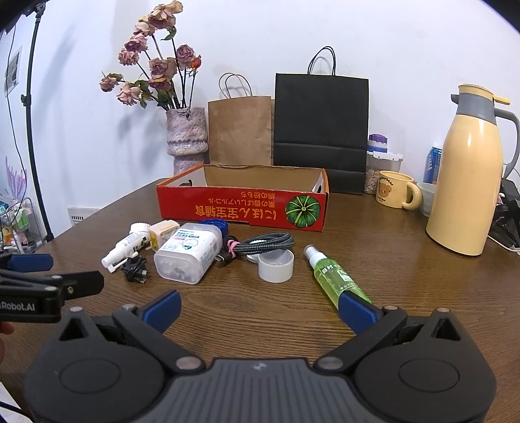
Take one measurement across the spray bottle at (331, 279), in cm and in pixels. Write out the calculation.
Actual size ≈ 3.1 cm
Edge pixels: (322, 288), (343, 270)
Size in the image = √((343 − 322)² + (288 − 270)²) = 28 px
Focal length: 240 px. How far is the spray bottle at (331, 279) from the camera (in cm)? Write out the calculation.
Distance = focal length × actual size ÷ size in the image = 240 × 3.1 ÷ 28 = 26.6 cm
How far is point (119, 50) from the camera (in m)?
0.644
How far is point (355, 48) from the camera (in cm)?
53.3
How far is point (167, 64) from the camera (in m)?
0.489
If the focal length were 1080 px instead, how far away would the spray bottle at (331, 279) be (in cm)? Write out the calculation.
Distance = focal length × actual size ÷ size in the image = 1080 × 3.1 ÷ 28 = 119.6 cm
